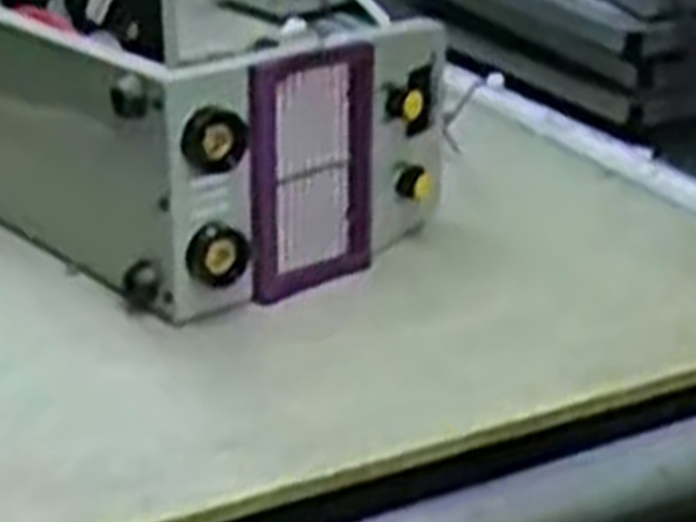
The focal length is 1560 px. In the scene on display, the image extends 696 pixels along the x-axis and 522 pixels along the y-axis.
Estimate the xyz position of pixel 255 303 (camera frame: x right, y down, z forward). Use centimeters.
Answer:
(-5.8, 2.6, 96.5)

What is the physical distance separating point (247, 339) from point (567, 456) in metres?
0.226

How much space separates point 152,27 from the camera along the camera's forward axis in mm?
1242

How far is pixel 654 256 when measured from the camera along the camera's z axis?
1004mm

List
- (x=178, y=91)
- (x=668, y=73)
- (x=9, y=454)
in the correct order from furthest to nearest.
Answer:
(x=668, y=73) → (x=178, y=91) → (x=9, y=454)

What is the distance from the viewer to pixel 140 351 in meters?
0.891

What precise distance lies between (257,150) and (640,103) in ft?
1.299

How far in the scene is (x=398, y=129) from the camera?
3.311 ft

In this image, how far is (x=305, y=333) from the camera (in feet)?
3.151

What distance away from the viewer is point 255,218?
0.944m

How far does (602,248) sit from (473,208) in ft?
0.309

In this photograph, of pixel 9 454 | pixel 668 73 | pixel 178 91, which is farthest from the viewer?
pixel 668 73

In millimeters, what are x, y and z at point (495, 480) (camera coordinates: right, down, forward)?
(76, 113, 799)

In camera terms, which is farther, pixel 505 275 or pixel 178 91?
pixel 505 275

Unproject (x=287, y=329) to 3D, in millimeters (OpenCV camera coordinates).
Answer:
(-37, 42, 962)

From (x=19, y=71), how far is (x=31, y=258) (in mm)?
144

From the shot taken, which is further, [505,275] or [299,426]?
[505,275]

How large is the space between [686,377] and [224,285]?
0.917ft

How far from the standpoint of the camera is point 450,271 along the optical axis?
1.014 meters

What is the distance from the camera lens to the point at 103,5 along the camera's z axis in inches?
47.90

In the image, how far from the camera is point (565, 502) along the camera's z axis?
2.615 ft

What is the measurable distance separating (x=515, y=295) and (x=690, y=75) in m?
0.329

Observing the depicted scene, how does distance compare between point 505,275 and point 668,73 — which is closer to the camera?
point 505,275
